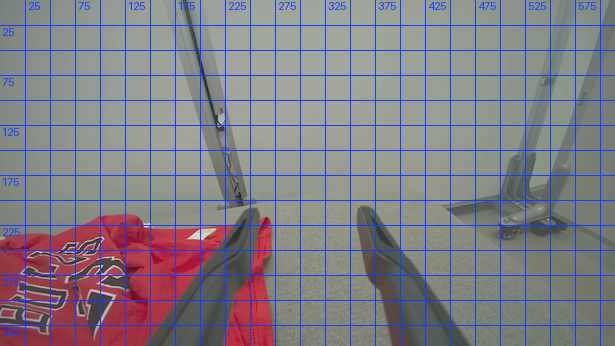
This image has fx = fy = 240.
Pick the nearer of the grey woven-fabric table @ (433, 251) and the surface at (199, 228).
grey woven-fabric table @ (433, 251)
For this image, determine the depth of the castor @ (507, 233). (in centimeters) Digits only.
76.5
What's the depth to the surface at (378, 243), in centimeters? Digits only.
8.3
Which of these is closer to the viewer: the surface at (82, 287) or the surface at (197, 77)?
surface at (82, 287)
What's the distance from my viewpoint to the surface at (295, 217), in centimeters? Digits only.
37.1
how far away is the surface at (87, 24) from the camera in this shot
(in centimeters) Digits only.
50.9
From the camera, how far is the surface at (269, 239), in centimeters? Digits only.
31.6
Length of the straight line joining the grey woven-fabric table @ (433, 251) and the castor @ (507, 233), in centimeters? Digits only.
69.6
